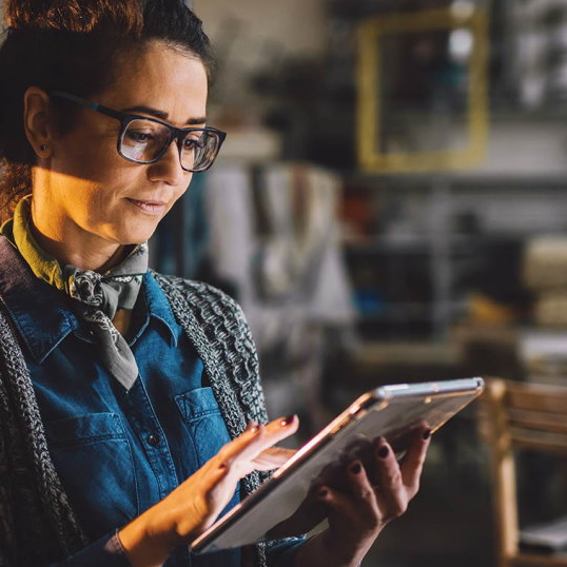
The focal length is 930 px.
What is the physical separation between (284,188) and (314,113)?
2.78m

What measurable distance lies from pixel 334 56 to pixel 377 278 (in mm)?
1788

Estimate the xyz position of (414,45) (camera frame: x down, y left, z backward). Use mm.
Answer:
(-1827, -1009, -7177)

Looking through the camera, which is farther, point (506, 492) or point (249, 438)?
point (506, 492)

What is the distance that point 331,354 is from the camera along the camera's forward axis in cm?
612

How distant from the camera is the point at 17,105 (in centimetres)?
93

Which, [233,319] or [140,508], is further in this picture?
[233,319]

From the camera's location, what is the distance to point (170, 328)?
3.28 ft

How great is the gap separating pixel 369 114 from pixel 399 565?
176 inches

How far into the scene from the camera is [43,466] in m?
0.85

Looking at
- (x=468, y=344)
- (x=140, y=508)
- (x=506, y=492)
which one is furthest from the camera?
(x=468, y=344)

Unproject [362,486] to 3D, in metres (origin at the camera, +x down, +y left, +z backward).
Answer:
(0.19, -0.07, -0.85)

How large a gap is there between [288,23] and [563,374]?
5373 mm

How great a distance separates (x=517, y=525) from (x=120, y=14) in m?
3.15

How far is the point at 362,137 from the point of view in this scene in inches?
281

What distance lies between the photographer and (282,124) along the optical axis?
736 cm

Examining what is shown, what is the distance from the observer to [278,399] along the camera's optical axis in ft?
15.7

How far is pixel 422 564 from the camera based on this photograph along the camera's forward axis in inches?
131

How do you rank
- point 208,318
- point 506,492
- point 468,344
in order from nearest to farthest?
point 208,318, point 506,492, point 468,344

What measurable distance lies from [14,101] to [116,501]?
0.41m

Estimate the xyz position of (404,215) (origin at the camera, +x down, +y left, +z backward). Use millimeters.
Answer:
(-528, -937, -7238)

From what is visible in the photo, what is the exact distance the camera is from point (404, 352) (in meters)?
5.24

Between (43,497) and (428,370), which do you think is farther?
(428,370)
